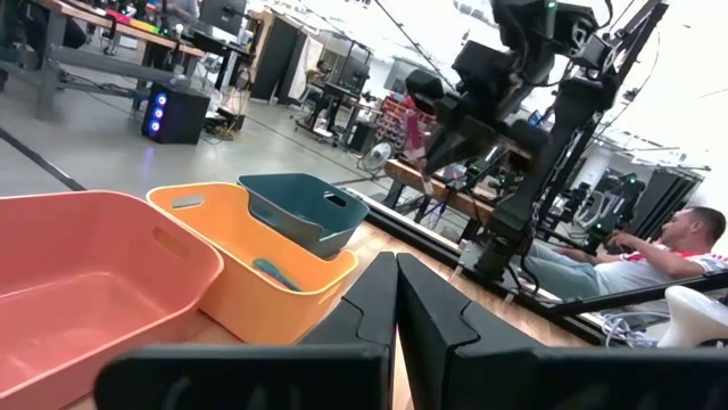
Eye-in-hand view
From the fingertips, the distance to the orange bin at (269, 313) comes to 23.3 cm.
